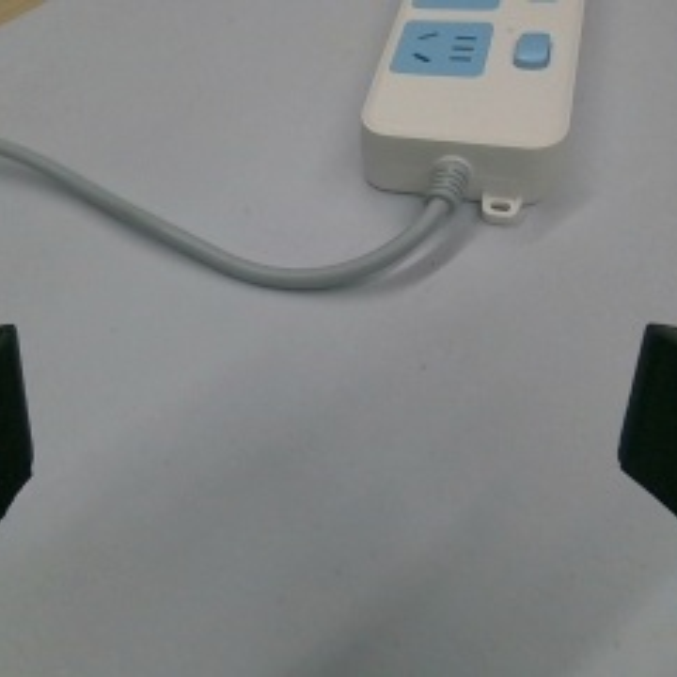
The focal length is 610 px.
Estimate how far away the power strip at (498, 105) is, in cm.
21.4
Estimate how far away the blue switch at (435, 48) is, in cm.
22.9
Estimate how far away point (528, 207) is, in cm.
22.2
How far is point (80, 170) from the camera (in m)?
0.274
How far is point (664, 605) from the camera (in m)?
0.151
